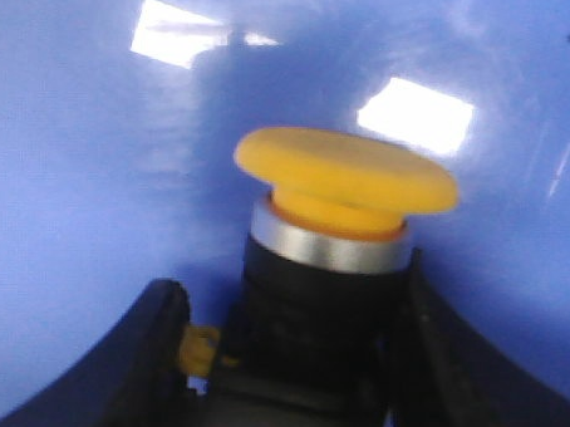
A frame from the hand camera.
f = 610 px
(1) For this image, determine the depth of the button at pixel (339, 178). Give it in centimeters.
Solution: Roughly 10.4cm.
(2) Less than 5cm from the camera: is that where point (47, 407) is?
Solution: No.
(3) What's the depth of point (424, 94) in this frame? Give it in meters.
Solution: Roughly 0.125m.
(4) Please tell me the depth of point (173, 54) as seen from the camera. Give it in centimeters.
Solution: Roughly 12.6cm.
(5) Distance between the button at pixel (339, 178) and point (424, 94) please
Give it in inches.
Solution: Roughly 1.3in.
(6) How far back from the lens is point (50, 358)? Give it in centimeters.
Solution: Roughly 13.9cm.
